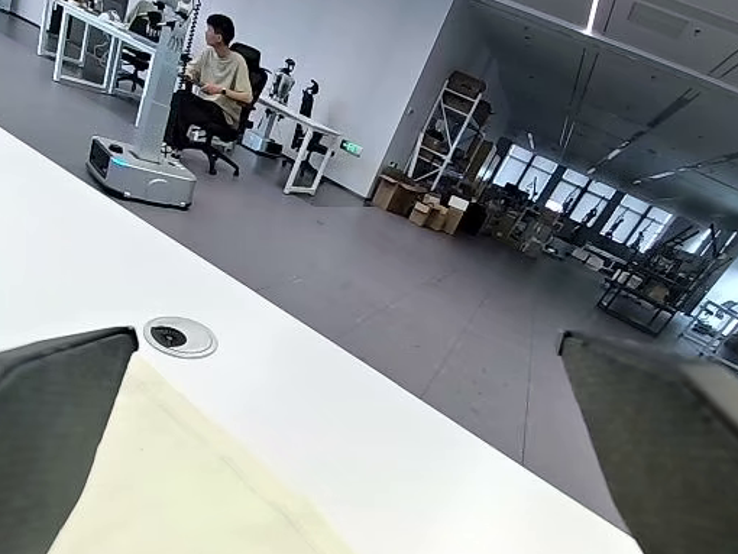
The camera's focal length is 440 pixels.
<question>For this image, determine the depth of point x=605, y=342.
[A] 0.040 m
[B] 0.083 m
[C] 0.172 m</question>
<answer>B</answer>
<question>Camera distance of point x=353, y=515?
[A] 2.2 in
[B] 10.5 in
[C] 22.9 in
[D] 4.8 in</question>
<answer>B</answer>
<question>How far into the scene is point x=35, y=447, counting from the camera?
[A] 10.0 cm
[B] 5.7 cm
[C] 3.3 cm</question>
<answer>B</answer>
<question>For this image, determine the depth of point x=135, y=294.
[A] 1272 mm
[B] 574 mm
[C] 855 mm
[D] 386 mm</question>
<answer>D</answer>
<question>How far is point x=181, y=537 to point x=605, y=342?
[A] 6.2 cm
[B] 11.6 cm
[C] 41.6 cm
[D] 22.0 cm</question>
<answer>D</answer>
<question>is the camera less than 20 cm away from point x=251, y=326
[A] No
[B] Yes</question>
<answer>A</answer>
